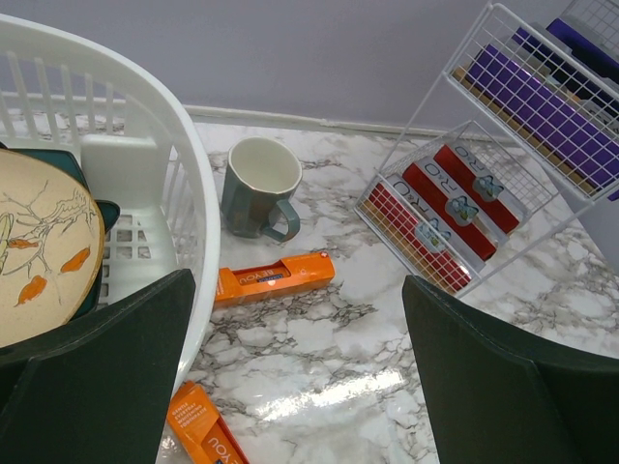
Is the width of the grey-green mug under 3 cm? No
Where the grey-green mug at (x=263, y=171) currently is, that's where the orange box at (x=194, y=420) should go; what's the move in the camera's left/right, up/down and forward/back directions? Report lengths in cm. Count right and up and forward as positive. (4.7, 23.5, 10.5)
